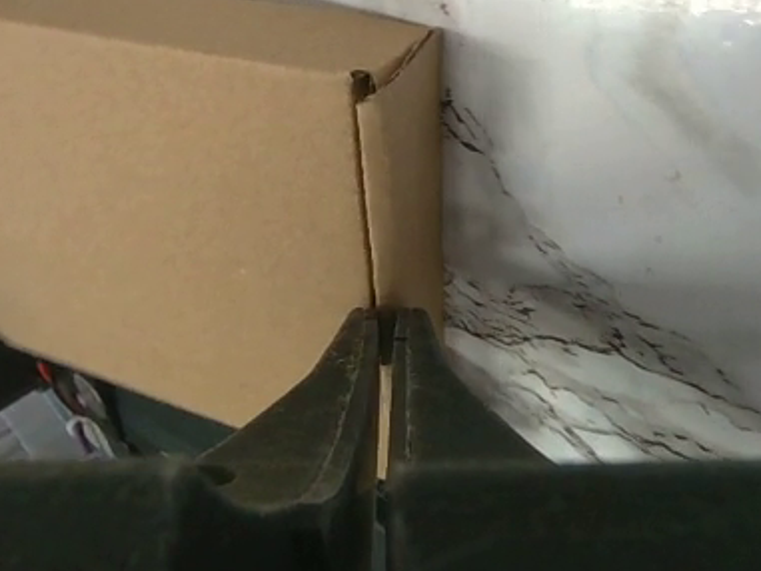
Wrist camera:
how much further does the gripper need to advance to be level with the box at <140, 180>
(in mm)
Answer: 26 mm
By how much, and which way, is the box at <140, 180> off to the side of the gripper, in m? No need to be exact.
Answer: left 0.05 m
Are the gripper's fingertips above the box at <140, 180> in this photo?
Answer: no
